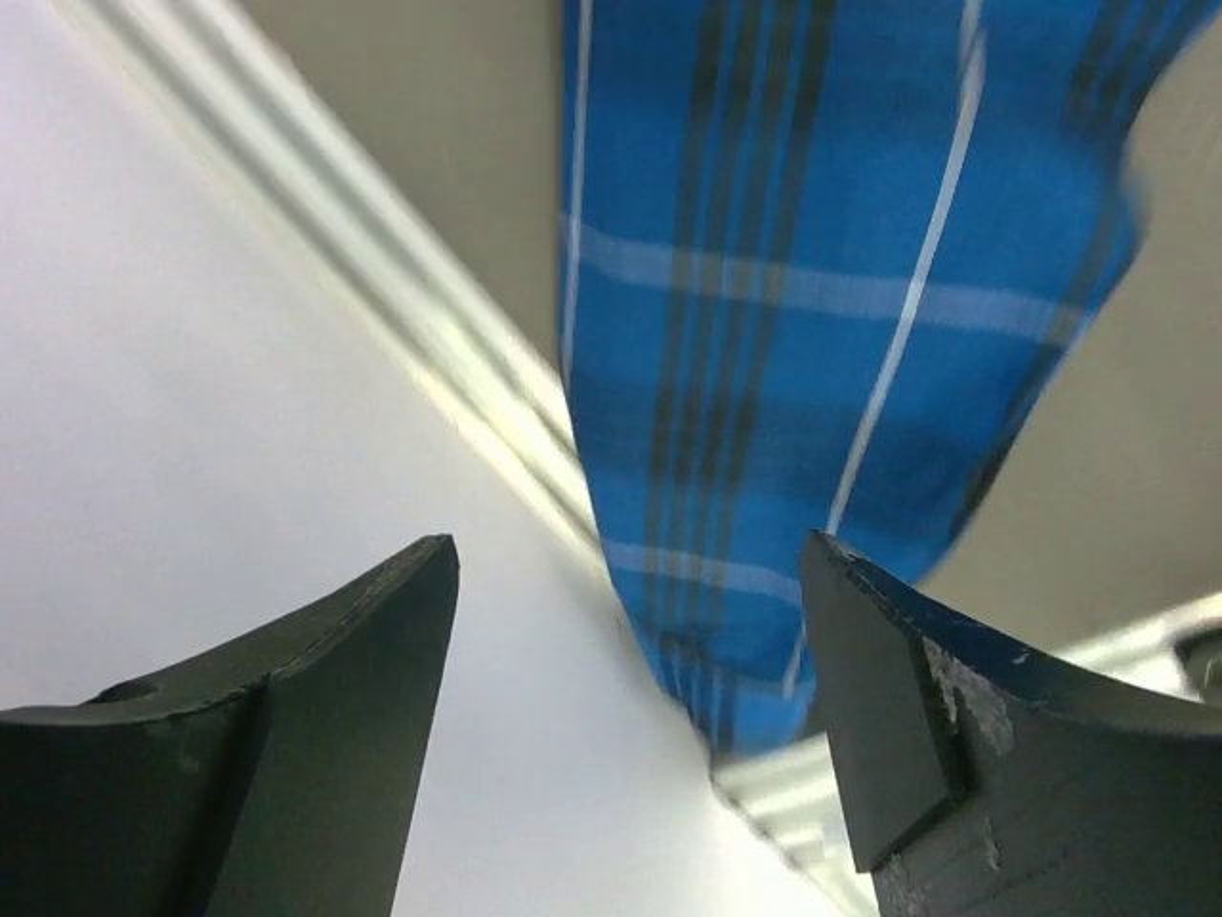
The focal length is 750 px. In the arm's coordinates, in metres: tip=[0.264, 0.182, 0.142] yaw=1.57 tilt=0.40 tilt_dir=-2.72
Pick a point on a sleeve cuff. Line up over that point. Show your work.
Sleeve cuff: at (821, 342)
Where the gripper would land: (688, 351)
Error right in the image ≈ 0.042 m
Error up in the image ≈ 0.007 m
Image right, in the arm's axes = (cos(yaw), sin(yaw)) = (cos(1.57), sin(1.57)) = (0.001, 1.000)
Image up, in the arm's axes = (-sin(yaw), cos(yaw)) = (-1.000, 0.001)
Move = error right · image right + error up · image up = 0.042 · (0.001, 1.000) + 0.007 · (-1.000, 0.001) = (-0.007, 0.042) m
New position = tip + move = (0.264, 0.182) + (-0.007, 0.042) = (0.257, 0.224) m
Length of the move = √((-0.007)² + 0.042²) = 0.043 m
Lined up to begin with (within 0.02 m)? 0.043 ≥ 0.02, so no
